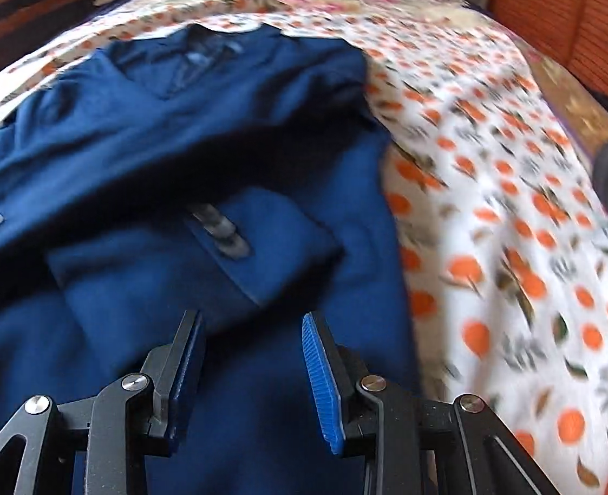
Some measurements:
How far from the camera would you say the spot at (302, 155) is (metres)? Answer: 0.223 metres
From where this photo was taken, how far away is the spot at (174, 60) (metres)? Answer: 0.385 metres
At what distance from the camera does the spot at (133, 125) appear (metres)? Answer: 0.214 metres
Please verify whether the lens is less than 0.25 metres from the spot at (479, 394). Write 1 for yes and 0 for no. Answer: 1
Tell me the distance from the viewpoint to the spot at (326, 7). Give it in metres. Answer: 0.673 metres
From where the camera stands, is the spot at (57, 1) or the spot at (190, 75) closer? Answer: the spot at (190, 75)
